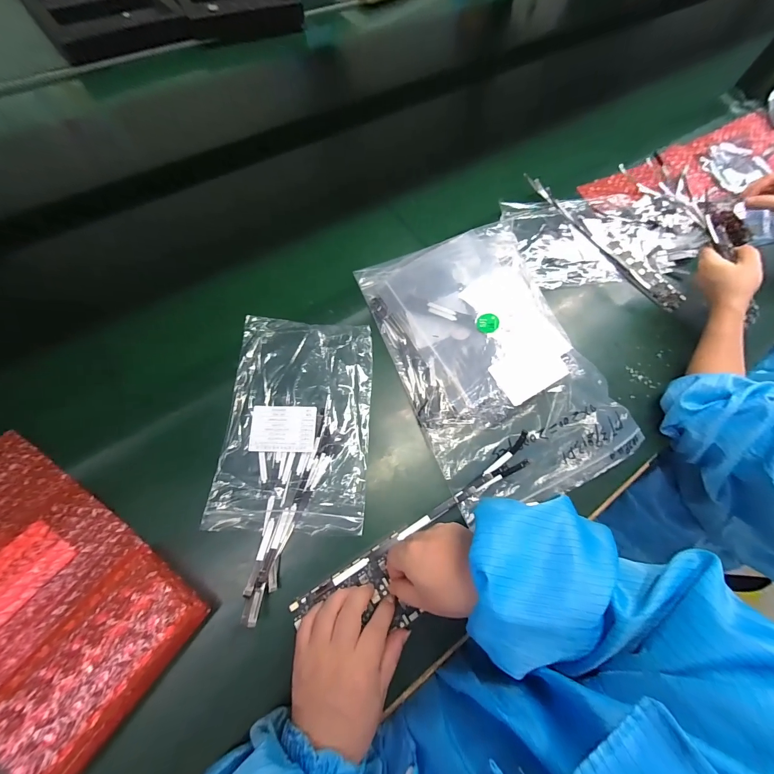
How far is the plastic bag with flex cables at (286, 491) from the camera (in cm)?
36.1
